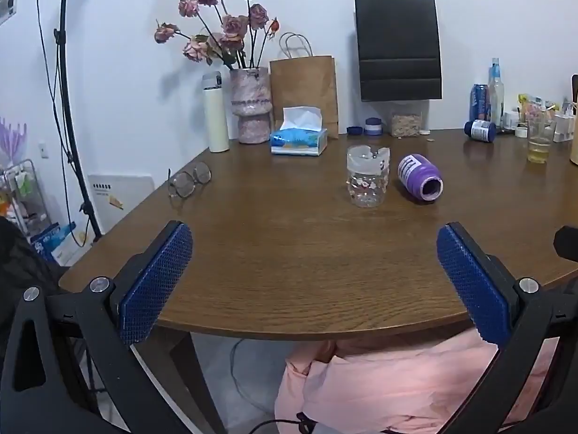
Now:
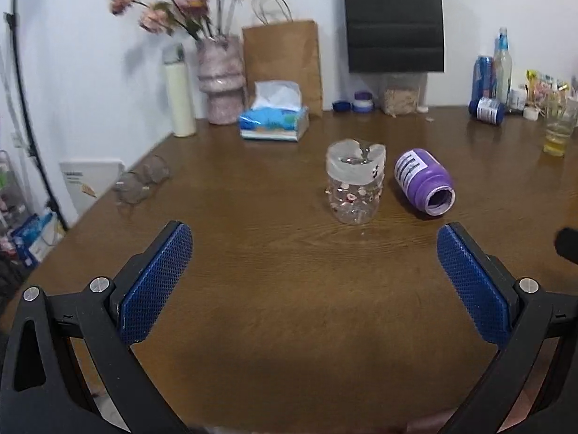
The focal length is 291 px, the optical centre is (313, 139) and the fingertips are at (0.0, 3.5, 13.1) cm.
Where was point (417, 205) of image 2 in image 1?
[415, 193]
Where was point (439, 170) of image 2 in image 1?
[431, 167]
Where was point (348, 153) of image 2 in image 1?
[362, 153]
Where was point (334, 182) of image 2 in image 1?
[350, 173]
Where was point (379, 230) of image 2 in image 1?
[386, 211]
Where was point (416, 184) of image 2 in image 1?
[413, 177]
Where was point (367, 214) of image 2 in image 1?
[376, 201]
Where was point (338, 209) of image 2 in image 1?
[354, 195]
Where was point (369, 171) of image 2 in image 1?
[377, 164]
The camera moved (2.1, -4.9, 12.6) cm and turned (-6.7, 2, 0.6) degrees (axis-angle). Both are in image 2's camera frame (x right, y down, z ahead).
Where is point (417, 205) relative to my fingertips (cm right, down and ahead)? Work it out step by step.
In image 1: (415, 193)
Lens distortion: small
Without the rotation = (415, 193) rotated by (6.7, -2, -0.6) degrees = (403, 157)
Parallax in y = 157 - 205 = -48 px
Pixels from centre = 157 - 139 = 18 px
Depth = (focal length * move down - pixels from centre * move ahead) / parallax = (291 * (-4.9) - 18 * 12.6) / (-48) = (-1425.9 - 226.8) / (-48) = -1652.7 / (-48) = 34.4 cm
Right of the camera: about 13.2 cm
Down from the camera: about 8.4 cm
Offset = (right, down, depth) - fingertips = (13.2, 8.4, 34.4) - (0.0, 3.5, 13.1) = (13.2, 4.9, 21.3) cm
Between the fingers? no
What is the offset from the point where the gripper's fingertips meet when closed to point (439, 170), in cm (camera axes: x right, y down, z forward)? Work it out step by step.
In image 1: (431, 167)
Lens distortion: small
Without the rotation = (431, 167) rotated by (6.7, -2, -0.6) degrees = (419, 132)
Parallax in y = 132 - 170 = -38 px
Pixels from centre = 132 - 139 = -7 px
Depth = (focal length * move down - pixels from centre * move ahead) / parallax = (291 * (-4.9) - (-7) * 12.6) / (-38) = (-1425.9 - (-88.2)) / (-38) = -1337.7 / (-38) = 35.2 cm
Right of the camera: about 16.6 cm
Down from the camera: about 4.0 cm
Offset = (right, down, depth) - fingertips = (16.6, 4.0, 35.2) - (0.0, 3.5, 13.1) = (16.6, 0.5, 22.1) cm
Between the fingers? no
